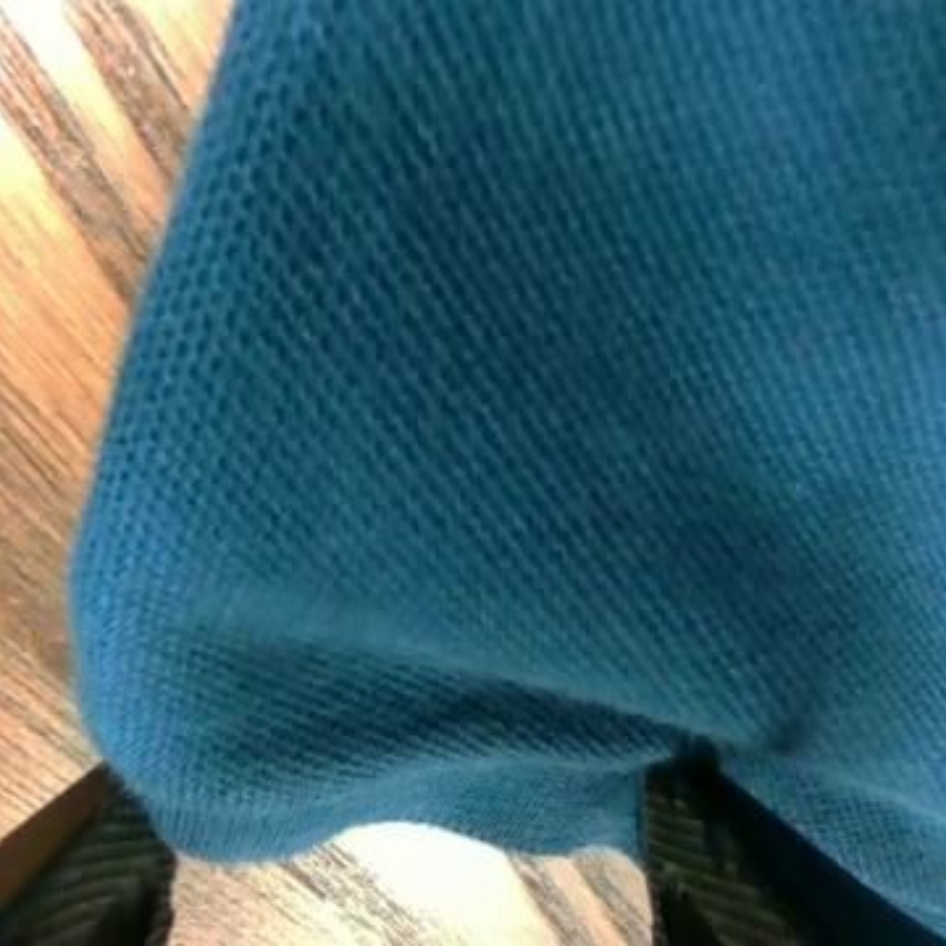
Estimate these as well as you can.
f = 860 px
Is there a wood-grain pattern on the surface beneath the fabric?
Yes, the surface beneath the fabric has a wood-grain pattern.
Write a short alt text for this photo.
A close-up of blue textured fabric lying over a wood-grain surface, with dark gripper fingers at the bottom edge.
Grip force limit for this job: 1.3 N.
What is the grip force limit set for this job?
The grip force limit is 1.3 N.
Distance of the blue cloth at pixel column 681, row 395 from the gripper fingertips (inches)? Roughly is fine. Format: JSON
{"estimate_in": 2}
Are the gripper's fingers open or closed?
Open, with fingers apart
